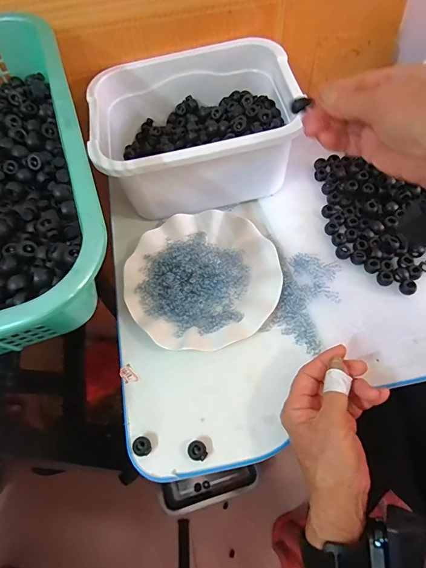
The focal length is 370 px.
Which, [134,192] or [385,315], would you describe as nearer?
[385,315]

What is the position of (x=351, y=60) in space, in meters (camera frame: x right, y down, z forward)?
(0.206, -0.333, 0.545)

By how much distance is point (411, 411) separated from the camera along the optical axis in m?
0.487

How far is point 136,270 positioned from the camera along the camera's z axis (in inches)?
17.67

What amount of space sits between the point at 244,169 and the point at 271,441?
30.9cm

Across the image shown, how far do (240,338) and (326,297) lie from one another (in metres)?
0.113

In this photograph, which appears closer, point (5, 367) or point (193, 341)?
point (193, 341)

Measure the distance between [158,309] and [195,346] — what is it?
2.54 inches

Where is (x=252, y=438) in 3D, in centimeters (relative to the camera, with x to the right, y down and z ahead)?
(4.0, 15.5, 36.6)

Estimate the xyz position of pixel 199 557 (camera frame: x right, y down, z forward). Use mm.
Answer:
(-30, 638, 852)

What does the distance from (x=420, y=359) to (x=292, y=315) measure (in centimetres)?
14.4

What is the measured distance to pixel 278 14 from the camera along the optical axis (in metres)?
0.471

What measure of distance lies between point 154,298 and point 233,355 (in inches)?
4.41

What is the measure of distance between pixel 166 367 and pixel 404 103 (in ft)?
1.076

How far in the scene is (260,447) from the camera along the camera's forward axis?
0.361 m

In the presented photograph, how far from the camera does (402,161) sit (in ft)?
0.965

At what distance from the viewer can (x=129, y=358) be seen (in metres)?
0.414

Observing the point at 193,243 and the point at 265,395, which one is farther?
the point at 193,243

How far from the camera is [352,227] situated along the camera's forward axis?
0.464 meters

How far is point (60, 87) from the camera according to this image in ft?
1.104

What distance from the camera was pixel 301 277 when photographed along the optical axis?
439 millimetres
